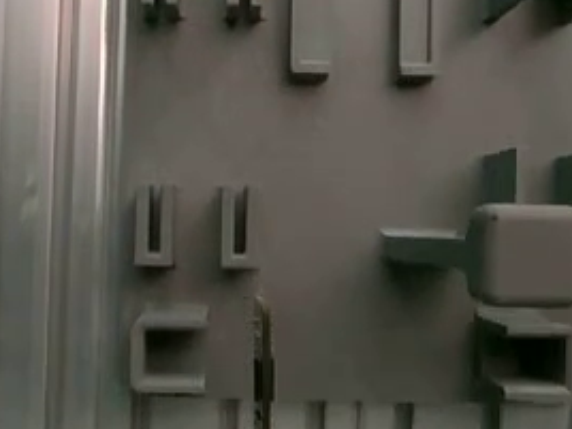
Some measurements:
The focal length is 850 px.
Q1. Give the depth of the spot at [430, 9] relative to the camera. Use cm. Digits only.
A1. 37

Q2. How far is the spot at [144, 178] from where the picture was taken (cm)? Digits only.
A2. 37

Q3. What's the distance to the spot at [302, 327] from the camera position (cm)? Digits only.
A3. 38

